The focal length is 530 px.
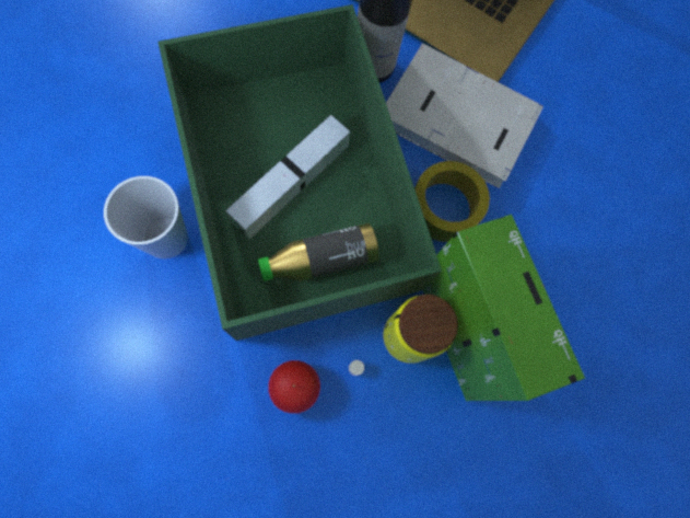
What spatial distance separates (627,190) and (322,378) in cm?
53.6

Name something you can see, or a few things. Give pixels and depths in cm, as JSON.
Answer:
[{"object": "cup", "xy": [147, 217], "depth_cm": 71.4}, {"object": "book", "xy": [462, 114], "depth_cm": 78.3}, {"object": "box", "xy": [501, 317], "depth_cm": 52.3}]

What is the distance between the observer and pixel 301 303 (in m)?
0.601

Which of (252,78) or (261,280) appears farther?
(252,78)

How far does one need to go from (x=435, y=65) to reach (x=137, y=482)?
2.315 ft

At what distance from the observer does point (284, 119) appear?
2.588 ft

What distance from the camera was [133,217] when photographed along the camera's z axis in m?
0.688

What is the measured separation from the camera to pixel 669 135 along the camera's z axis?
0.831 m

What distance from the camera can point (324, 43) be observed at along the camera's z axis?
76.2cm

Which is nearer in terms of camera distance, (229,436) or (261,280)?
(229,436)

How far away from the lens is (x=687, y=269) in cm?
77.4

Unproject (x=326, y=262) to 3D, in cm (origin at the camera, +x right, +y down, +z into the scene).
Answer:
(-2.4, 0.4, 68.8)

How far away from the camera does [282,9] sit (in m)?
0.842

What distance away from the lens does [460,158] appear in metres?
0.771

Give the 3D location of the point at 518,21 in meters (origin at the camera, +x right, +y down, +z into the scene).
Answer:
(0.280, -0.382, 0.853)

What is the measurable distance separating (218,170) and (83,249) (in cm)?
21.1

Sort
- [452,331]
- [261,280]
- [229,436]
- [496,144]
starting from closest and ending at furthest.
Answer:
[452,331] < [229,436] < [261,280] < [496,144]

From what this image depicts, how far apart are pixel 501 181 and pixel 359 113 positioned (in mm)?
234
